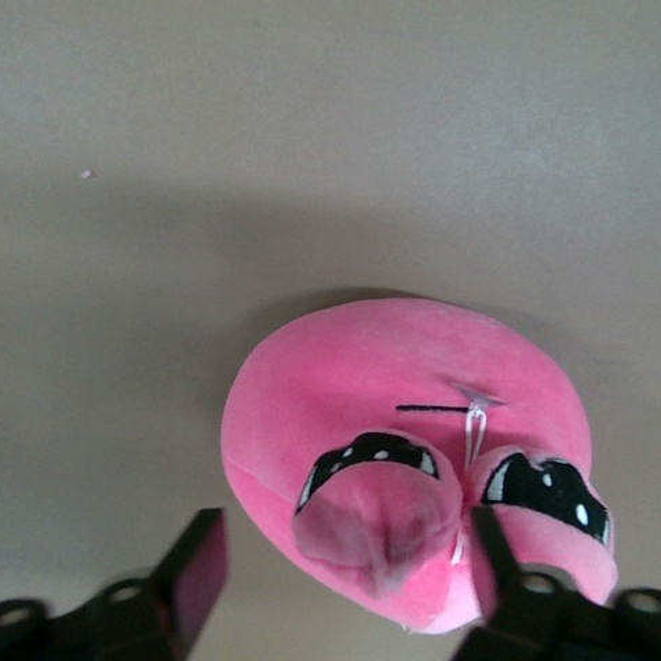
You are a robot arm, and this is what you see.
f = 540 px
Question: up/down in my cam frame to face the toy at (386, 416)
A) up B) down
Answer: A) up

Question: If we only count the gripper's forward direction, how far is the toy from the fingertips?
A) 2.4 centimeters B) 4.4 centimeters
Answer: B) 4.4 centimeters

Question: Would the gripper have to move left or right to meet the toy?
A) right B) left
Answer: A) right

